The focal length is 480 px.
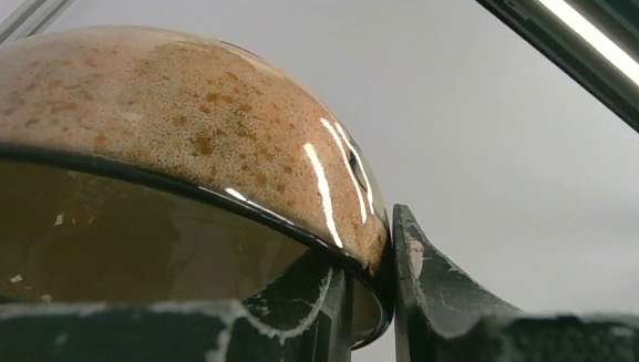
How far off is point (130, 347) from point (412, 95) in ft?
2.23

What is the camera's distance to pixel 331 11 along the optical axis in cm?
69.6

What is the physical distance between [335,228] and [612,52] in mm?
2489

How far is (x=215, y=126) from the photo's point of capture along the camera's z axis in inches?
3.87

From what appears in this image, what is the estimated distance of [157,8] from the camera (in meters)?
0.71

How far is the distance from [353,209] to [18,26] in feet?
2.54

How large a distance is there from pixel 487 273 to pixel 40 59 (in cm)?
65.7

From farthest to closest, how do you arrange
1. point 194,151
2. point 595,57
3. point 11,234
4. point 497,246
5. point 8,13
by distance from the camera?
point 595,57, point 8,13, point 497,246, point 11,234, point 194,151

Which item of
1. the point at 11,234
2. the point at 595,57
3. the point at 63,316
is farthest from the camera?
the point at 595,57

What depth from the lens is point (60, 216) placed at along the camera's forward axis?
7.18 inches

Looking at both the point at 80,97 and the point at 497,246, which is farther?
the point at 497,246

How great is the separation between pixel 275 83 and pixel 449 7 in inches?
25.72

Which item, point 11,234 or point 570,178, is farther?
point 570,178

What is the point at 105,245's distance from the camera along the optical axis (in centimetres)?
19.2

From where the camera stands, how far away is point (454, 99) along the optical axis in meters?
0.68

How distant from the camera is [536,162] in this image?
67.3 cm

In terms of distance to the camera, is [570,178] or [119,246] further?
[570,178]

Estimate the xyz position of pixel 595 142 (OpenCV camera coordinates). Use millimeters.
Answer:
(415, -58, 672)

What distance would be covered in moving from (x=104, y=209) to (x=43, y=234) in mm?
21

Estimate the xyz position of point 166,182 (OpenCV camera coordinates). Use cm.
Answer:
(-2.6, 0.0, 8.8)

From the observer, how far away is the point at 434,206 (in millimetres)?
674

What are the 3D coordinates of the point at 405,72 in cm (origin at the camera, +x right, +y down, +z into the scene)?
(12.8, -15.9, 68.6)

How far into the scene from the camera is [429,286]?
0.276 feet
